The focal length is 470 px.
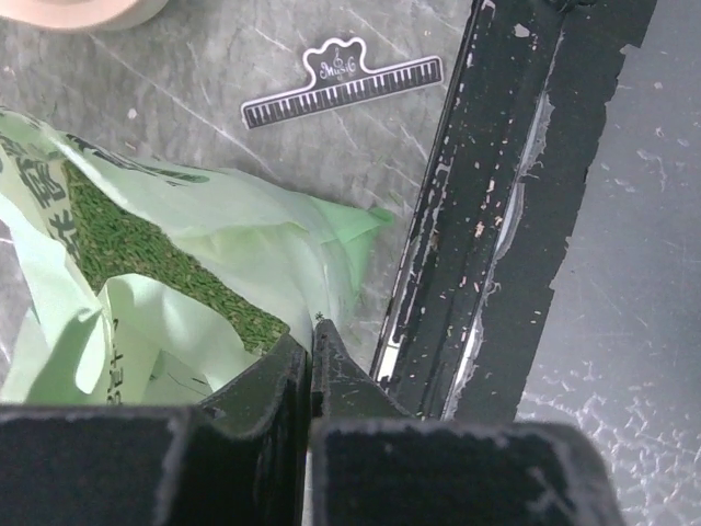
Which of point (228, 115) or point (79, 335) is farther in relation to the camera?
point (228, 115)

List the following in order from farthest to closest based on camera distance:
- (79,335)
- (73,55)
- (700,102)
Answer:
(700,102) > (73,55) > (79,335)

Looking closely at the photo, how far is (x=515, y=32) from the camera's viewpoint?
1.146 feet

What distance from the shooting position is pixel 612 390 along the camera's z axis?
0.387 m

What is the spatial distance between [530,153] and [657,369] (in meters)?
0.205

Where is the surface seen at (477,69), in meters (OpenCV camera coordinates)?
(0.093, -0.143, 0.352)

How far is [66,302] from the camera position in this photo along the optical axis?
132mm

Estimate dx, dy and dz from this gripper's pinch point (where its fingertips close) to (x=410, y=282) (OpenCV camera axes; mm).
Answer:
(57, -3, 222)

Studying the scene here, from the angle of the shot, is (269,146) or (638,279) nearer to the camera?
(269,146)

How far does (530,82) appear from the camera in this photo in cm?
35.4

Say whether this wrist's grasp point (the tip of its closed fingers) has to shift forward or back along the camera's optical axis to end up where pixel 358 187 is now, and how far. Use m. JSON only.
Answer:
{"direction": "forward", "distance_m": 0.211}

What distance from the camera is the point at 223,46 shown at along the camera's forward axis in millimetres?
342

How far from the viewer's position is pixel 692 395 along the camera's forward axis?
1.285 feet

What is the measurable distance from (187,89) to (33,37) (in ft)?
0.384

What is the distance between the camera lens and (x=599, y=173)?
36.3cm

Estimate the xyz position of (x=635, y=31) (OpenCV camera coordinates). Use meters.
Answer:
(0.209, -0.170, 0.351)

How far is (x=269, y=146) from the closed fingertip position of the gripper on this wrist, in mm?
235

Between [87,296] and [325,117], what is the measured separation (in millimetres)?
258

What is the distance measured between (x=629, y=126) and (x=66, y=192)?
1.237 ft

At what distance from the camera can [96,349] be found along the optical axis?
0.131 meters

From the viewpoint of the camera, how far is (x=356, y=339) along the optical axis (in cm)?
37.6

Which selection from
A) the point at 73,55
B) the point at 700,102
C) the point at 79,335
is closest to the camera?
the point at 79,335

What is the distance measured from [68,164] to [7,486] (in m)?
0.134

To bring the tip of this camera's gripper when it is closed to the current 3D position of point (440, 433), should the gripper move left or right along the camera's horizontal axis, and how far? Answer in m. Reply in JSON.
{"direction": "right", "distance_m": 0.017}

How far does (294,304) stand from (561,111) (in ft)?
0.992

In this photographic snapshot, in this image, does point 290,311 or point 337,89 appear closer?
point 290,311

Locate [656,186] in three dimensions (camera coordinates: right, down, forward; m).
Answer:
(0.234, -0.058, 0.367)
